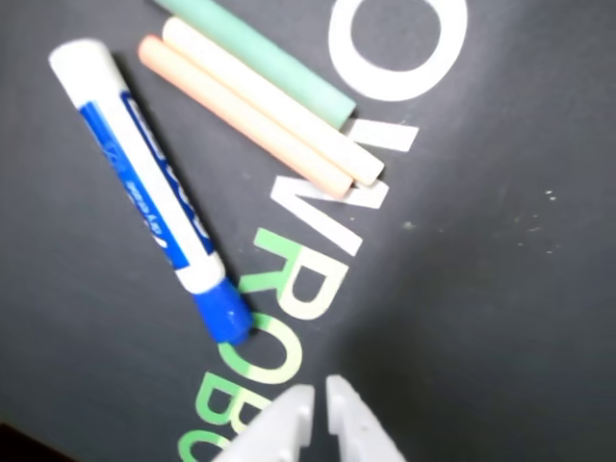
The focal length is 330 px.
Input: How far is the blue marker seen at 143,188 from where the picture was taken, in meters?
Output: About 0.116 m.
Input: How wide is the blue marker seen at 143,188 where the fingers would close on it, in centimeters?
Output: About 1.7 cm.
